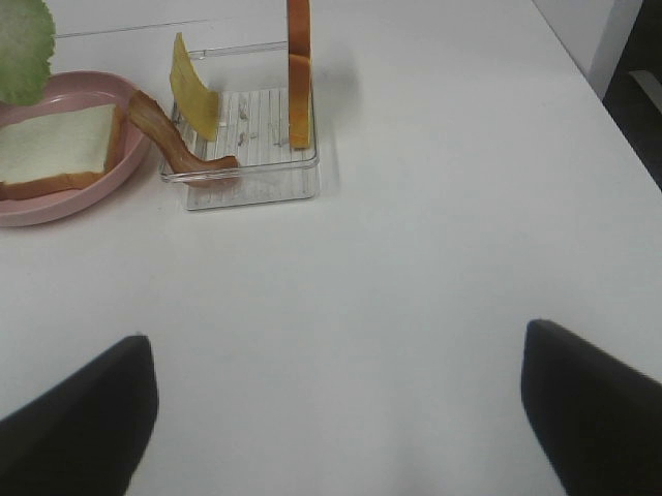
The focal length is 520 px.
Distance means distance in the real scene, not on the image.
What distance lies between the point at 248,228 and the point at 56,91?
303mm

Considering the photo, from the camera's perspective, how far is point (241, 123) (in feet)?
1.766

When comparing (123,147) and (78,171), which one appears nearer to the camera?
(78,171)

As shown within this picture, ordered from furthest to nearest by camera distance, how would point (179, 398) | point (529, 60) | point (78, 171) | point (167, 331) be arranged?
point (529, 60) → point (78, 171) → point (167, 331) → point (179, 398)

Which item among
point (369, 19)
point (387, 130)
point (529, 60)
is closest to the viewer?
point (387, 130)

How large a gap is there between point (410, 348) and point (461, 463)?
0.260 feet

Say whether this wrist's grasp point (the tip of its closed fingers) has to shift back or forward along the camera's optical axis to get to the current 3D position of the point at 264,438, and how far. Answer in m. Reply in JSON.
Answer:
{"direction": "forward", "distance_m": 0.212}

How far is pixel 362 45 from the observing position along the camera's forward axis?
613 millimetres

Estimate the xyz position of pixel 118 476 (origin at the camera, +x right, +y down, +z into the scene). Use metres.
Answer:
(-0.041, 0.048, 0.100)

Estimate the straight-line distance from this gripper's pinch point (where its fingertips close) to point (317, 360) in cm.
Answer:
25.1

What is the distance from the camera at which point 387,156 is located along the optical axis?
0.491 meters

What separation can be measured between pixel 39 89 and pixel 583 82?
20.35 inches

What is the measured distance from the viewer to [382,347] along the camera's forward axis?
0.366 meters

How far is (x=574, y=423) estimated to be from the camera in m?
0.099

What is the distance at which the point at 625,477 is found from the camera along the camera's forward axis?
0.084 m

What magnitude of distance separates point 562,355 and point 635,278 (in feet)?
1.106

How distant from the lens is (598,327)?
0.364 m

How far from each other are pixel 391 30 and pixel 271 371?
1.471ft

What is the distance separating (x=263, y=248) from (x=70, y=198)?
0.172m

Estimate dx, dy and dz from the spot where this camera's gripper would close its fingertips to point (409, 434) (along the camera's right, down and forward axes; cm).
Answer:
(4.9, 9.8, 20.6)

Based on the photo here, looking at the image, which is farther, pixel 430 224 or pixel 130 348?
pixel 430 224

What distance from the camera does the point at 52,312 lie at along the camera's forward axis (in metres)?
0.406

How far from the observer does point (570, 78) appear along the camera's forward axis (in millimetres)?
544

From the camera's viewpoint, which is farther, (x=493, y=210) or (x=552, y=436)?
(x=493, y=210)

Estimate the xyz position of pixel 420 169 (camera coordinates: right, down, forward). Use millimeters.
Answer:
(82, -54, 476)

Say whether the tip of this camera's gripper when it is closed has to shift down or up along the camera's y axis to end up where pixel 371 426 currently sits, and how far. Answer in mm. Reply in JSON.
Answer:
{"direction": "down", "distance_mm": 95}

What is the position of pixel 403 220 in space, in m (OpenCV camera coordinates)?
(0.062, -0.007, 0.439)
